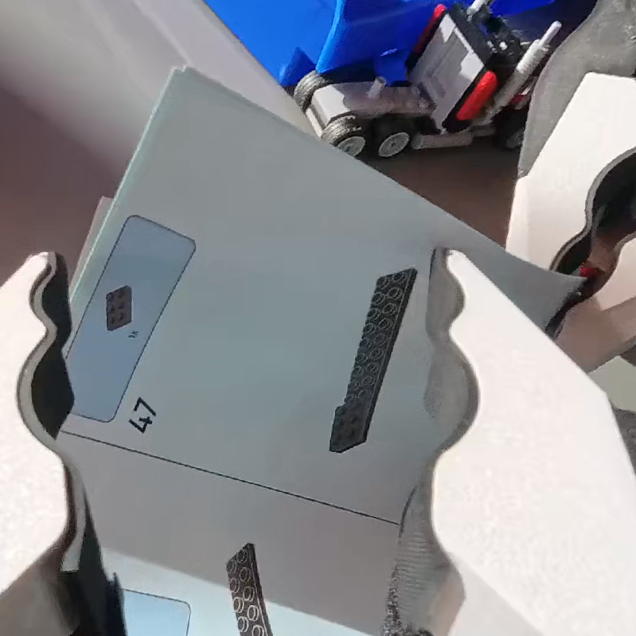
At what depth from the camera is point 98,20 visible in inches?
10.89

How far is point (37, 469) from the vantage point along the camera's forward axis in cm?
7.6

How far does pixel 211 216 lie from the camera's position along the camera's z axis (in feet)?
0.447

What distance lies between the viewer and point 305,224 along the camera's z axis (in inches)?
5.70
